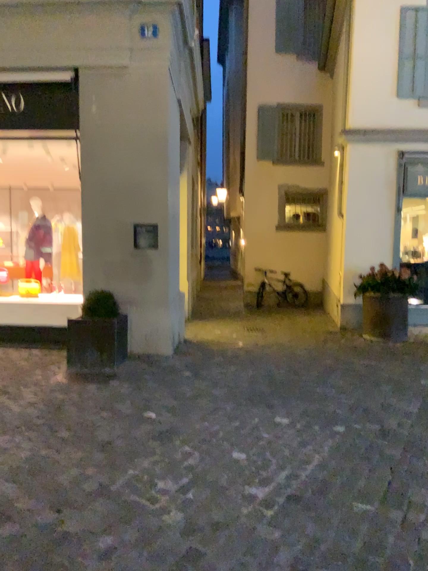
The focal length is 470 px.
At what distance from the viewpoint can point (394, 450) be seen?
9.75ft

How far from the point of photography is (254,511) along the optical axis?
2.21 metres

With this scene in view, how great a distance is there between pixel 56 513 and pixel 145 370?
2579 mm

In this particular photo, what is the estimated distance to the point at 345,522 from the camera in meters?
2.15

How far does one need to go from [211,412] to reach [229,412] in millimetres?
136

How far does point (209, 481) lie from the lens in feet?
8.12

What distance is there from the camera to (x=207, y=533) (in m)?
2.04

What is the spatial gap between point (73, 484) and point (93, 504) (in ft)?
0.82

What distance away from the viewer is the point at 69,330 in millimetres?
4984

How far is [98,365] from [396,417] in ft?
9.22

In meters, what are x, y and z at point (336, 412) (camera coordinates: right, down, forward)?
(0.96, 1.03, 3.67)

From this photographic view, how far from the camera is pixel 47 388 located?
4082mm

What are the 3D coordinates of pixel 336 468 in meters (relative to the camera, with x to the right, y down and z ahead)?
(0.70, 1.07, 2.68)

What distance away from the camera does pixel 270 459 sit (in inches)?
109

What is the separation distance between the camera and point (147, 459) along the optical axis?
274 centimetres

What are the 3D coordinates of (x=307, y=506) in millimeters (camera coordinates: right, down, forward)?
(451, 1082, 2264)
